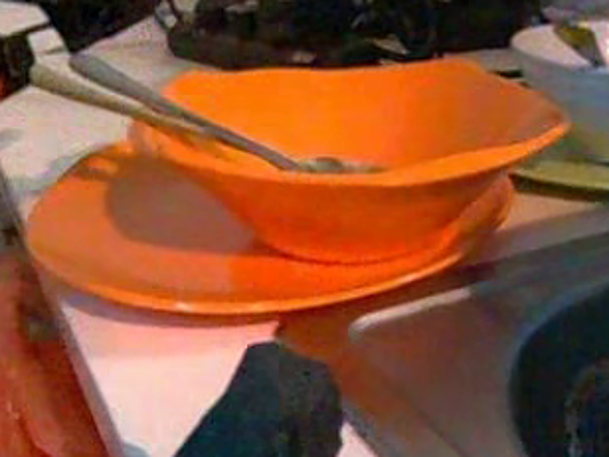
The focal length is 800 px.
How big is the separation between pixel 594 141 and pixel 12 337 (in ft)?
1.220

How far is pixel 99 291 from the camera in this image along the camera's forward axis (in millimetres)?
315

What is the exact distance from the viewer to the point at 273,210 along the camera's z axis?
31.0 centimetres

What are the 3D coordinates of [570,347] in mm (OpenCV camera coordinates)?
(112, 50, 324)

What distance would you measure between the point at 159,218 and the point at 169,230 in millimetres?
17

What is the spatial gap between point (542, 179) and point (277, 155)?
0.148m

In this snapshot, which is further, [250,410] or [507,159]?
[507,159]

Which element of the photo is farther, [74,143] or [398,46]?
[398,46]

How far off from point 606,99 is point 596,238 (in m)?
0.082

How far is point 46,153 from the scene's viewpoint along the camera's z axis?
0.564 metres

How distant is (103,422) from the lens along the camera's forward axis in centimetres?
27.2

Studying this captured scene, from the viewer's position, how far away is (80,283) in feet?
1.048

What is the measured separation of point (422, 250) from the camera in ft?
1.101

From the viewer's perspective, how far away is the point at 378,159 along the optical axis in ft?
1.395

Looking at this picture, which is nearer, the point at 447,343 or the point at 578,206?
the point at 447,343

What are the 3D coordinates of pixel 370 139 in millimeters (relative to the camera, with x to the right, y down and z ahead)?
(35, -47, 428)

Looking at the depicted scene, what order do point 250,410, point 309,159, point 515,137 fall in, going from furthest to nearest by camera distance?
1. point 309,159
2. point 515,137
3. point 250,410

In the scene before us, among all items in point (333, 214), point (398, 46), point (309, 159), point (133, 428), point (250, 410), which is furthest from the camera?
point (398, 46)

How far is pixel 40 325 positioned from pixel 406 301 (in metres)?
0.295

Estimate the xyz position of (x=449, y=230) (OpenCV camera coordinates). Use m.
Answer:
(0.063, 0.001, 0.343)

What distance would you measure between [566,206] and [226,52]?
447 mm

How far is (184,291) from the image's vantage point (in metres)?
0.315

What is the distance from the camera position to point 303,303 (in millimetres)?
297
